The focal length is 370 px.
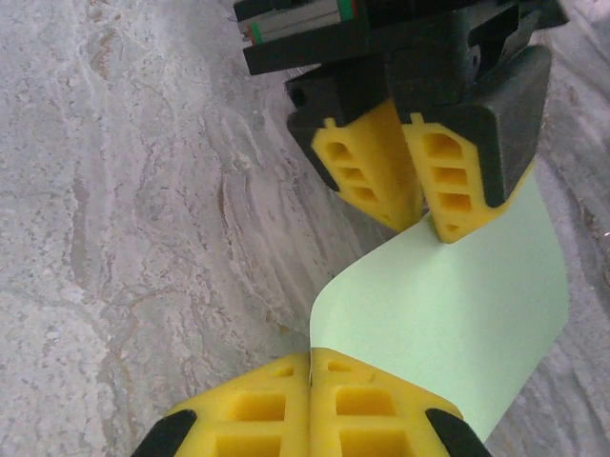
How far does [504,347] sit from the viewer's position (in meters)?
0.16

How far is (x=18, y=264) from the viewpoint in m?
0.13

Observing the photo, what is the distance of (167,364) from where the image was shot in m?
0.13

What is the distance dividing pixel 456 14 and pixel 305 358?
0.269 feet

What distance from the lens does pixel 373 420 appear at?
6.1cm

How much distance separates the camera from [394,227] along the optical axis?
0.497ft

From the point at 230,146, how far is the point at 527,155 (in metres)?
0.13

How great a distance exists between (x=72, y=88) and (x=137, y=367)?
13.0 centimetres

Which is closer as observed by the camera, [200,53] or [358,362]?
[358,362]

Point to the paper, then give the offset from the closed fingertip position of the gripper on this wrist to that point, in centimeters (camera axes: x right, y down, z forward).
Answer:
[448, 323], offset (5.4, 0.1, 5.1)

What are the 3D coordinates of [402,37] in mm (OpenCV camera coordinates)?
(22, -44, 85)

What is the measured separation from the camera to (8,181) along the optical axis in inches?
5.59

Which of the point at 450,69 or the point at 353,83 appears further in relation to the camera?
the point at 353,83

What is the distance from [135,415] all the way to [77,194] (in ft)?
0.29

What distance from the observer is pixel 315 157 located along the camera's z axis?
139 millimetres

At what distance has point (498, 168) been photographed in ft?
0.32

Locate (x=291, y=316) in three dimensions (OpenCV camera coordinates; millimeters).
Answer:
(-6, 37, 157)

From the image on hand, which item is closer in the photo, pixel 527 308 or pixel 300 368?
pixel 300 368
